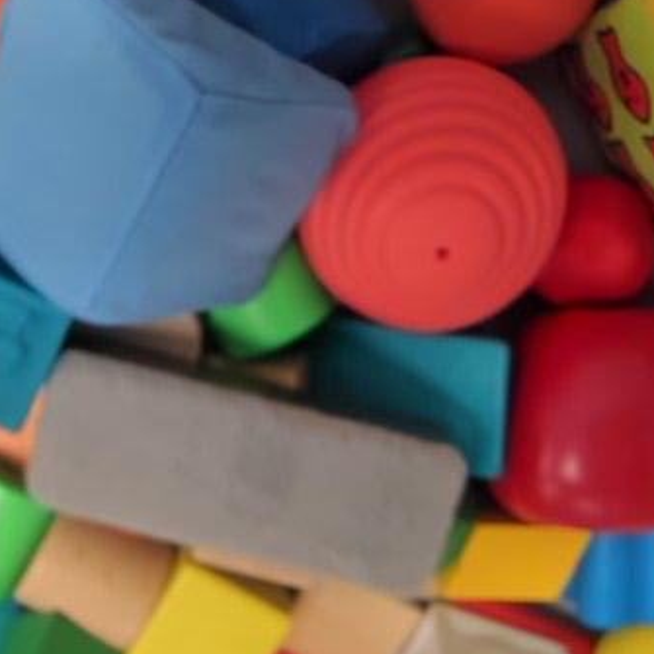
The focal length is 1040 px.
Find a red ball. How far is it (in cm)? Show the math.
Location: (602, 260)
Edge pixels: (586, 301), (626, 183)
Apparent span = √((626 - 586)² + (301 - 183)²) = 125 px
Physical span ≈ 3.7 cm
Depth = focal length × physical span / apparent span = 1040 × 3.7 / 125 = 30.8 cm
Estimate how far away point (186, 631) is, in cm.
35.4
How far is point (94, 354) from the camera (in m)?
0.30
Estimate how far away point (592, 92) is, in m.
0.32
